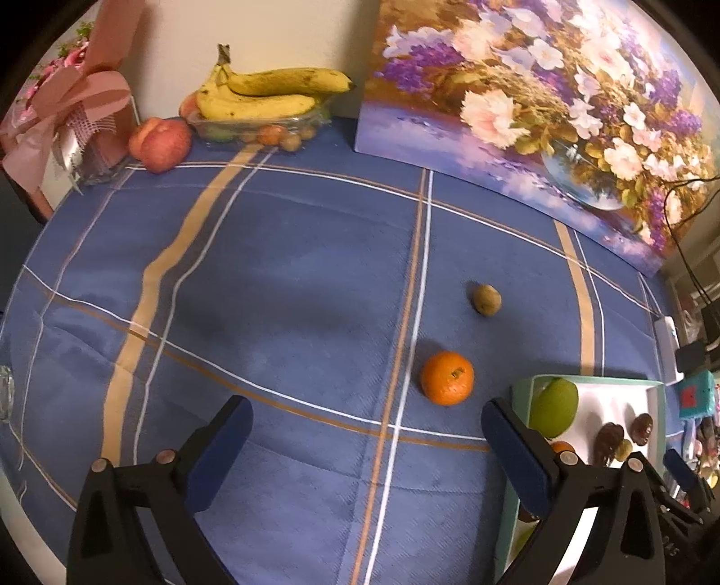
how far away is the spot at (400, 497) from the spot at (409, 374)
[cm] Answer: 9.3
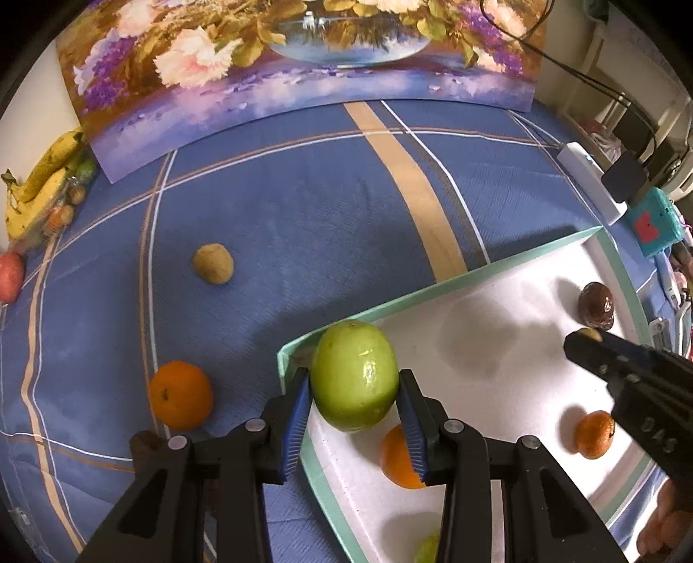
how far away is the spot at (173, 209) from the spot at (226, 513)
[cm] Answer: 21.6
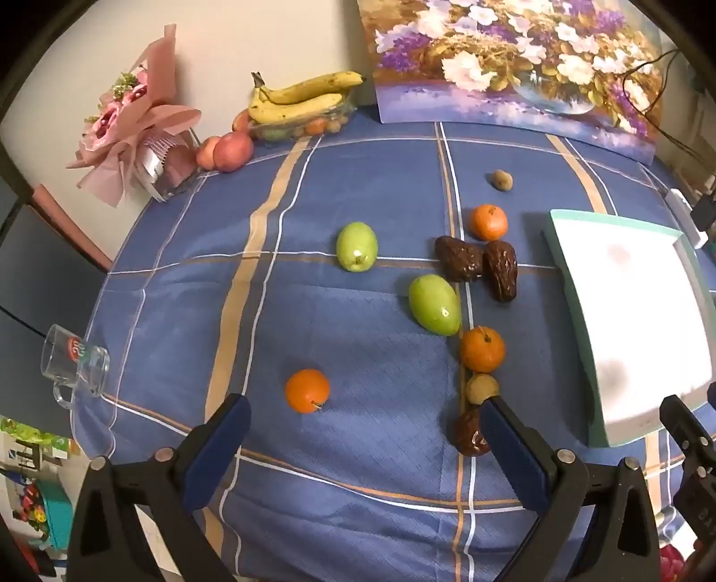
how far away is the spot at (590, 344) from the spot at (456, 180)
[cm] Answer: 23.3
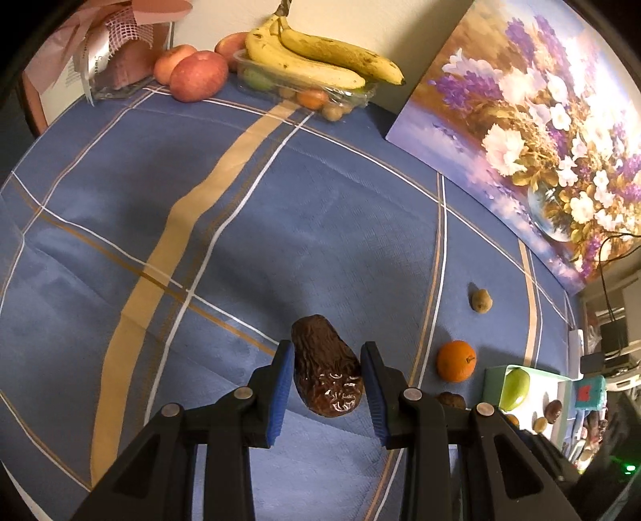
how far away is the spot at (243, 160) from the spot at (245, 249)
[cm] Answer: 9.4
